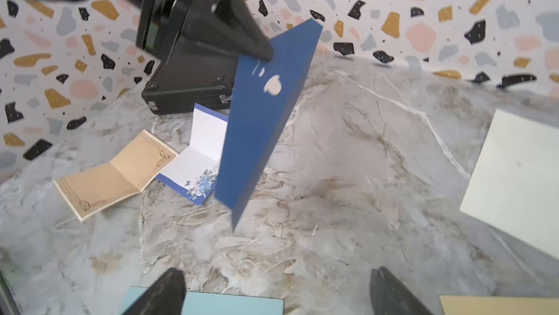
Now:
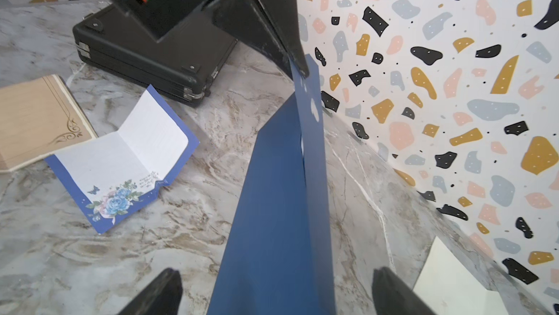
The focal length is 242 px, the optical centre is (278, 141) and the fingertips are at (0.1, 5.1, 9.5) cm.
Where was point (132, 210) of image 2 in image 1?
[213, 186]
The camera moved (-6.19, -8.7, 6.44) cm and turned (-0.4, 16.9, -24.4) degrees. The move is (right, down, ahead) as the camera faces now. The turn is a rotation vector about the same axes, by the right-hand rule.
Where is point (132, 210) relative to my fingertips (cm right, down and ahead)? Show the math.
Same point in image 1: (213, 186)
Lens distortion: small
Without the rotation = (213, 186) rotated by (0.4, -16.9, 24.4) degrees = (114, 139)
Parallax in y = 139 − 210 = -71 px
Pixels from centre = 139 − 141 = -2 px
Depth = (focal length × move down − pixels from centre × move ahead) / parallax = (242 × (-8.7) − (-2) × 6.44) / (-71) = (-2105.4 − (-12.88)) / (-71) = -2092.52 / (-71) = 29.5 cm
Right of the camera ≈ -17.8 cm
Down from the camera ≈ 7.8 cm
Offset = (right, down, depth) − fingertips = (-17.8, 7.8, 29.5) − (0.1, 5.1, 9.5) = (-17.9, 2.7, 20.0) cm
If I closed now, would that point be between the fingertips? no
